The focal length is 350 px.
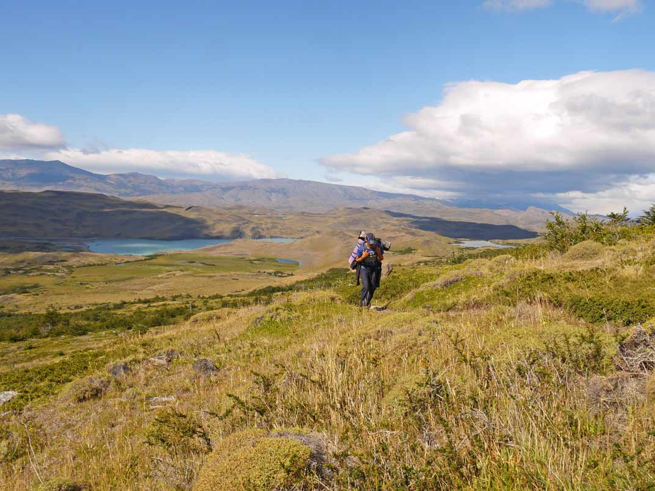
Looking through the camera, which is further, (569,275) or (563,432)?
(569,275)

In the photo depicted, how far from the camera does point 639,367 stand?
507 cm

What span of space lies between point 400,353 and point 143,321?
4892 centimetres

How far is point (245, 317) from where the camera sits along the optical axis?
1860 cm

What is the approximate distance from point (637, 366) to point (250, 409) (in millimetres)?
5373

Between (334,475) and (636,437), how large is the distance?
2.85 meters

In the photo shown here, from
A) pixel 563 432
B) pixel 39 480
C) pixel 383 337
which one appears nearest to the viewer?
pixel 563 432

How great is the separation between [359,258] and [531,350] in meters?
9.32

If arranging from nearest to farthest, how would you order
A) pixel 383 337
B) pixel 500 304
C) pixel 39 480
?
pixel 39 480 → pixel 383 337 → pixel 500 304

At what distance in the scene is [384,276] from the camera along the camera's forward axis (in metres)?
24.1

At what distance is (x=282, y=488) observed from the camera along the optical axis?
10.5ft

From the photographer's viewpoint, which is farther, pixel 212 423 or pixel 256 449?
pixel 212 423

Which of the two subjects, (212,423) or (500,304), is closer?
(212,423)

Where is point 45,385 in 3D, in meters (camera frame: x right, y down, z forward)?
(-9.78, 4.89, 11.86)

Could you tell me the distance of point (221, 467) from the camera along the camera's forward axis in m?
3.43

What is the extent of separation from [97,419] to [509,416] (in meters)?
8.04

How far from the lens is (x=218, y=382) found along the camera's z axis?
8.54 meters

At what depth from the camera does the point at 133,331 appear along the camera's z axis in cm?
2828

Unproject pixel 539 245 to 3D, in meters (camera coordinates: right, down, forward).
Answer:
(14.50, 0.03, 24.90)

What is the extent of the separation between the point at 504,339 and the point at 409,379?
2394 mm

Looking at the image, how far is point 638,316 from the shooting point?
303 inches

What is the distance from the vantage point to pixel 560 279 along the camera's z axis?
11990mm

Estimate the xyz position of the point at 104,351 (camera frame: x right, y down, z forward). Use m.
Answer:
(-10.64, 5.06, 16.38)
